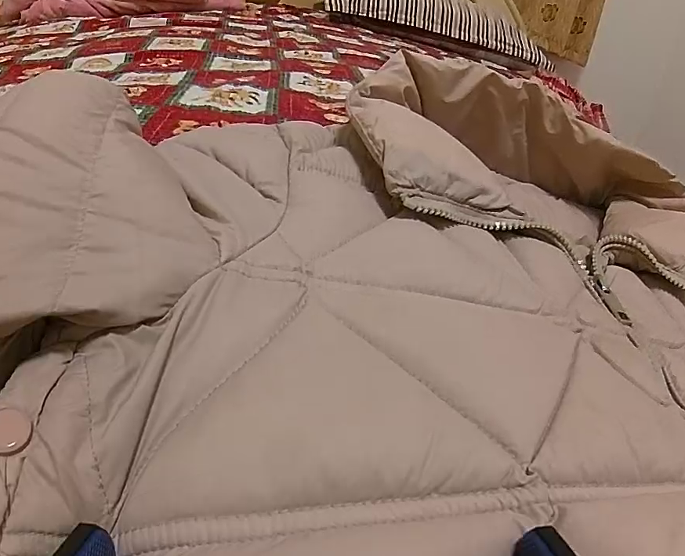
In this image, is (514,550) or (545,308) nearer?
(514,550)

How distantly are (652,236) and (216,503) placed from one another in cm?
30.6

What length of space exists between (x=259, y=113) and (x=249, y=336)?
0.297 metres

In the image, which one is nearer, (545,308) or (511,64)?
(545,308)

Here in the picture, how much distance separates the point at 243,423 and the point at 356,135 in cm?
20.2

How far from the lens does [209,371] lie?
12.3 centimetres

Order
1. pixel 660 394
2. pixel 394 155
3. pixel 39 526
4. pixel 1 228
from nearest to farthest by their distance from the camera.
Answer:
pixel 39 526, pixel 1 228, pixel 660 394, pixel 394 155

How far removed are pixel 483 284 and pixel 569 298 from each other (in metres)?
0.055

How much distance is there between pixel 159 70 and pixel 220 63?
0.250ft

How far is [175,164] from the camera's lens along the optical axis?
0.677ft

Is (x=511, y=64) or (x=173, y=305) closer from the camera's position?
(x=173, y=305)

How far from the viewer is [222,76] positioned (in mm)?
480

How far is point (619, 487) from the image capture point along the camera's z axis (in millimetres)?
119

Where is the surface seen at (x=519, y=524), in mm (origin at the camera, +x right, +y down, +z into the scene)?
(46, 60, 104)

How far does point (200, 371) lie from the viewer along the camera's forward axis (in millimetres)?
123

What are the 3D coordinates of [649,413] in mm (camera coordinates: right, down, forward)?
(122, 46, 155)

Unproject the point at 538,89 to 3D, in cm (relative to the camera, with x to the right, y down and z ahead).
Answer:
(13.4, -13.7, 29.8)

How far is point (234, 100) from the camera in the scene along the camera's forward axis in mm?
408

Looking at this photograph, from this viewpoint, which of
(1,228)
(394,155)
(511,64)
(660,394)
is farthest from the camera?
(511,64)

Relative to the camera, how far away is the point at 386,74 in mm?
280

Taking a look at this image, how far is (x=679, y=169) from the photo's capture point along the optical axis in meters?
1.489

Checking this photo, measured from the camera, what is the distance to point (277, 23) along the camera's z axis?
0.936 meters

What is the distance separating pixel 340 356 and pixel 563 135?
0.273 m
